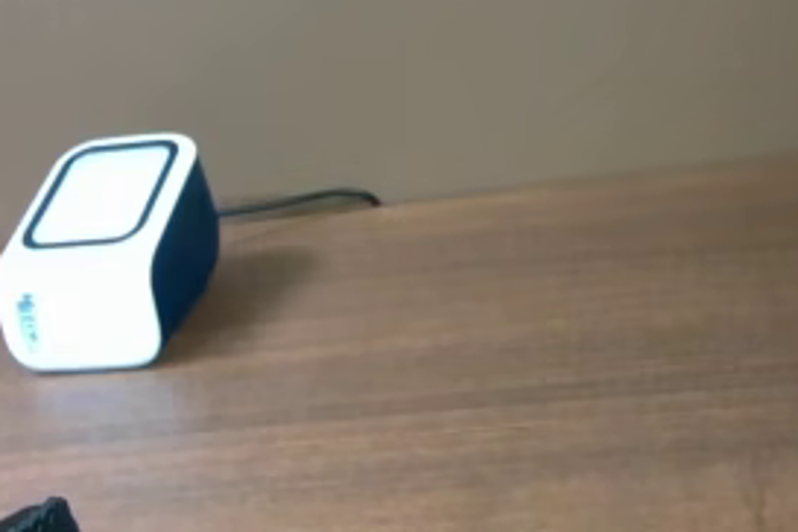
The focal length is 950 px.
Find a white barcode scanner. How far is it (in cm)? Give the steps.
Pixel: (109, 258)
Opposite edges: (4, 252), (217, 252)
Apparent span = 217 - 4 = 213 px
True span: about 11.0 cm
Depth = focal length * true span / apparent span = 950 * 11.0 / 213 = 49.1 cm
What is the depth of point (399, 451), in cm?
40.3
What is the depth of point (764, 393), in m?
0.41
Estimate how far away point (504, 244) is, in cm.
57.1
